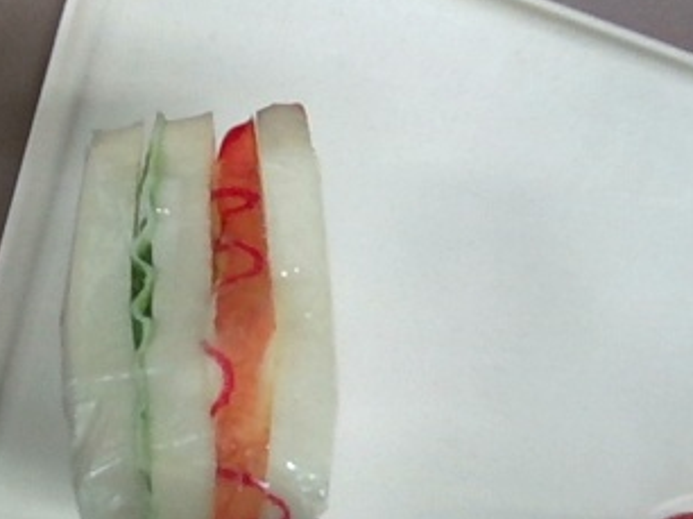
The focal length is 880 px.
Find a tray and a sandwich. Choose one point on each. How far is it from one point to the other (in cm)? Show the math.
Tray: pixel (608, 248), depth: about 33.2 cm
Sandwich: pixel (200, 409), depth: about 13.3 cm
Offset across the image: about 12.8 cm
Depth offset = 33.2 - 13.3 = 19.9 cm
Straight-line distance = sqrt(offset across the image^2 + depth offset^2) = sqrt(12.8^2 + 19.9^2) = 23.7 cm
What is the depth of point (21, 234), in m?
0.313
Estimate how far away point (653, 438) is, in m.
0.354
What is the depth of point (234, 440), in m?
0.132
